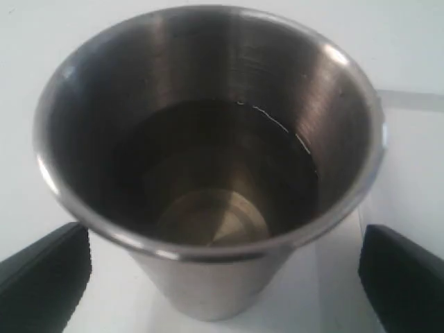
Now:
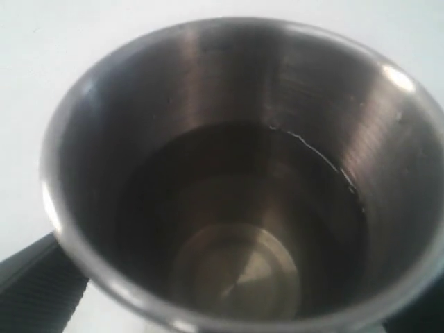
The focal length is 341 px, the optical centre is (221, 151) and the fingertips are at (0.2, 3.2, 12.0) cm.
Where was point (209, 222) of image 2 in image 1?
[188, 190]
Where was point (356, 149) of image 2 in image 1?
[309, 119]
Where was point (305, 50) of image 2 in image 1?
[262, 34]
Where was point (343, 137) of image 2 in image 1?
[298, 109]
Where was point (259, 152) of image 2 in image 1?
[229, 126]
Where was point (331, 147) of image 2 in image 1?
[289, 118]
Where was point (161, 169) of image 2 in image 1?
[140, 144]
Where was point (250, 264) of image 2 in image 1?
[225, 223]
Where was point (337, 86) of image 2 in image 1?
[291, 65]
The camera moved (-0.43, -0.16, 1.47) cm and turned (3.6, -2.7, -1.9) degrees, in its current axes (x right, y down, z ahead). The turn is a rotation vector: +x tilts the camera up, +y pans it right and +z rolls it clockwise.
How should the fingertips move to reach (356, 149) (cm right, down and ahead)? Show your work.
Match in image 1: (309, 119)
Lens distortion: small
Without the rotation = (309, 119) rotated by (-3.6, 2.7, 1.9) degrees = (327, 143)
Disparity in x = 327 − 356 = -29 px
Pixels from centre = 327 − 221 = 106 px
Depth = (focal length × move right − pixels from centre × move ahead) / disparity = (341 × (-0.43) − 106 × 1.47) / (-29) = (-146.63 − 155.82) / (-29) = -302.45 / (-29) = 10.4 cm
Right of the camera = (x − centre x) × depth / focal length = (356 − 221) × 10.4 / 341 = 4.1 cm
Down from the camera = (y − centre y) × depth / focal length = (149 − 151) × 10.4 / 341 = -0.1 cm
From the fingertips = (right, down, depth) − fingertips = (4.1, -0.1, 10.4) − (0.2, 3.2, 12.0) = (3.9, -3.3, -1.6) cm
Would the fingertips close on that exact spot? no
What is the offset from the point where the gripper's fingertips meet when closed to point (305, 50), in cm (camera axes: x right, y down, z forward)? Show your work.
Match in image 1: (262, 34)
Lens distortion: small
Without the rotation = (262, 34) rotated by (-3.6, 2.7, 1.9) degrees = (281, 58)
Disparity in x = 281 − 305 = -24 px
Pixels from centre = 281 − 221 = 60 px
Depth = (focal length × move right − pixels from centre × move ahead) / disparity = (341 × (-0.43) − 60 × 1.47) / (-24) = (-146.63 − 88.2) / (-24) = -234.83 / (-24) = 9.8 cm
Right of the camera = (x − centre x) × depth / focal length = (305 − 221) × 9.8 / 341 = 2.4 cm
Down from the camera = (y − centre y) × depth / focal length = (50 − 151) × 9.8 / 341 = -2.9 cm
From the fingertips = (right, down, depth) − fingertips = (2.4, -2.9, 9.8) − (0.2, 3.2, 12.0) = (2.2, -6.1, -2.2) cm
Would the fingertips close on that exact spot? no
